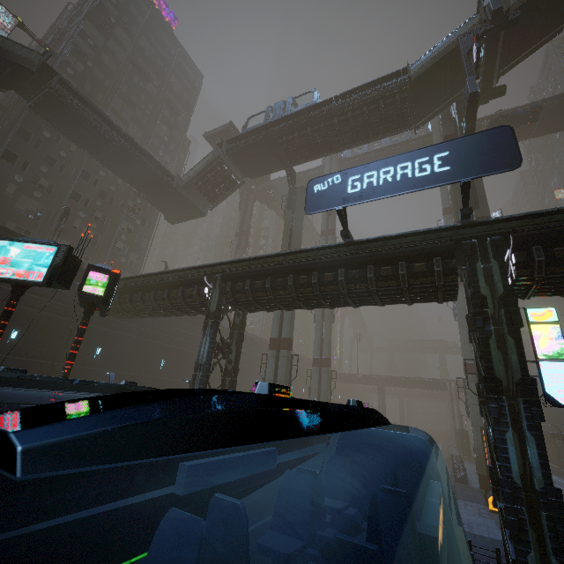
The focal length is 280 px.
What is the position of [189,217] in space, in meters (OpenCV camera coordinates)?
(-12.05, -8.40, 36.56)

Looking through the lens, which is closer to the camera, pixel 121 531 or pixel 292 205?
pixel 121 531

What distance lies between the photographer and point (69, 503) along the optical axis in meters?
7.67

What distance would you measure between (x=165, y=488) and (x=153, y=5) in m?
65.9

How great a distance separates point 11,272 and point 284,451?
1498cm

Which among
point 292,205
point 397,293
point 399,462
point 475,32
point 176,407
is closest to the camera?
point 176,407

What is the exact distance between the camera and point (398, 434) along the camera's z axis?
6.16 meters

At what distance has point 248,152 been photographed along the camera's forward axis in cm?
3039

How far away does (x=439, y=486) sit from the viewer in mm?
3119

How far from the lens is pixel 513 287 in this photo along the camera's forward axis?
11.0 m

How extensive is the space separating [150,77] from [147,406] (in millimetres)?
57562

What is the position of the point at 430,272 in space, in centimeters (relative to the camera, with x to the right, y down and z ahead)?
(634, -40, 1205)

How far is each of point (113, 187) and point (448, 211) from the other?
4219cm

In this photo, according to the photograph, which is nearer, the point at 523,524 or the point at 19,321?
the point at 523,524

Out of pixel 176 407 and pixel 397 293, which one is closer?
pixel 176 407

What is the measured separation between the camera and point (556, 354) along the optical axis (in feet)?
30.1

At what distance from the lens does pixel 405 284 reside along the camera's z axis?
477 inches

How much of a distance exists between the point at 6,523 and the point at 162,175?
31.0 metres

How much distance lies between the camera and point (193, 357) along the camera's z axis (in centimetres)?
3181

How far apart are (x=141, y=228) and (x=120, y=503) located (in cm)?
3779

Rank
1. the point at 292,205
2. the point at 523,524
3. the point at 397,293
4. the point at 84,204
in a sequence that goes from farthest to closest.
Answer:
1. the point at 84,204
2. the point at 292,205
3. the point at 397,293
4. the point at 523,524

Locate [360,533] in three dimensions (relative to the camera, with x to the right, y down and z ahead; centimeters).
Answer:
(140, 447, 502)

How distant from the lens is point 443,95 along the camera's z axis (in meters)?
24.5
